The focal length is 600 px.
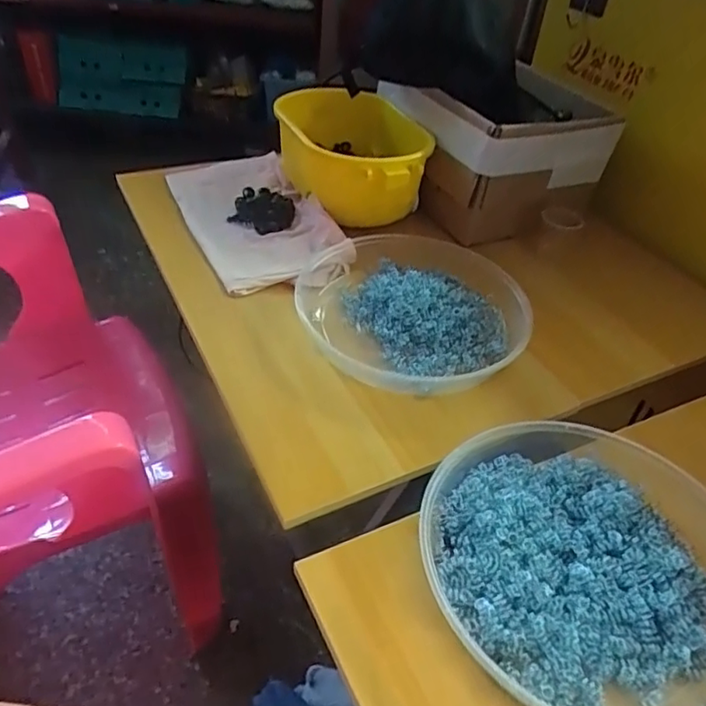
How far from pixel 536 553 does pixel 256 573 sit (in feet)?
2.035

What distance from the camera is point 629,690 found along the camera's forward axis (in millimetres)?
366

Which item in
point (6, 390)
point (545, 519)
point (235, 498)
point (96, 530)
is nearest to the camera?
point (545, 519)

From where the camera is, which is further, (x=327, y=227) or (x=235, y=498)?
(x=235, y=498)

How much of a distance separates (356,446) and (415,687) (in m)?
0.187

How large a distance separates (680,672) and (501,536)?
0.131 m

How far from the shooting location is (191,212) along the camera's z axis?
76.0 centimetres

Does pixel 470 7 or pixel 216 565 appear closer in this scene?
pixel 470 7

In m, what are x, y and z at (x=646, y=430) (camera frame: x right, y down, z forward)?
(0.293, 0.077, 0.596)

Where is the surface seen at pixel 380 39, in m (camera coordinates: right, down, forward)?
(0.037, -0.422, 0.803)

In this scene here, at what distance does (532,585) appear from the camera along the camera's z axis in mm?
397

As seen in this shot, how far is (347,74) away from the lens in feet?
2.501

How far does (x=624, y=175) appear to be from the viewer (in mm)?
825

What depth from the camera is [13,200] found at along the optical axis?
2.478 ft

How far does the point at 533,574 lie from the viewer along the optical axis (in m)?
0.403

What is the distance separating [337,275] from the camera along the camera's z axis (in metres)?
0.657

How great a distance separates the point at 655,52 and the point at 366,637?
0.735 m

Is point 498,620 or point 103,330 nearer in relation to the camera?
point 498,620

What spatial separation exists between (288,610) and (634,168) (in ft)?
2.641

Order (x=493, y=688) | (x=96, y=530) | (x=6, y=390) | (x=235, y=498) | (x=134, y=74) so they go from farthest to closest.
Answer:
(x=134, y=74)
(x=235, y=498)
(x=6, y=390)
(x=96, y=530)
(x=493, y=688)

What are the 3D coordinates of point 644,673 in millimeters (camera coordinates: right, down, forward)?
(181, 199, 370)

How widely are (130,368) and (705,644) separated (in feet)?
2.449

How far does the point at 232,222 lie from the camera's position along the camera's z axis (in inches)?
28.09
